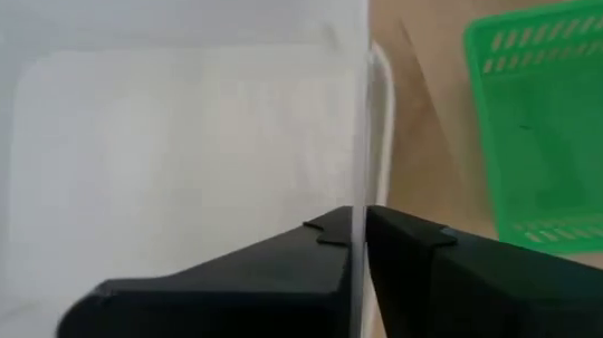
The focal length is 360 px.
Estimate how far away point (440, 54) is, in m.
0.226
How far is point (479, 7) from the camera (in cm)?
22.3
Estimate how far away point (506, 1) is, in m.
0.219
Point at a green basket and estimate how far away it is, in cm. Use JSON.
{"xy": [576, 61], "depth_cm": 20.7}
